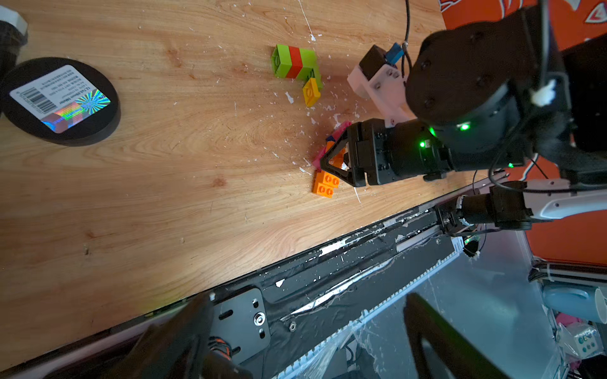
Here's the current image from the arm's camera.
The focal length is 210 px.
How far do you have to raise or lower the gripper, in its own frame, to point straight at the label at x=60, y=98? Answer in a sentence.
In the gripper frame, the vertical correction needed to align with the label at x=60, y=98 is 6.5 cm up.
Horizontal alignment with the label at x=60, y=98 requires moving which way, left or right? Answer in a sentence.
To line up with the label at x=60, y=98, the gripper must shift left.
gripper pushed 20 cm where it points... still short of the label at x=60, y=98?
No.
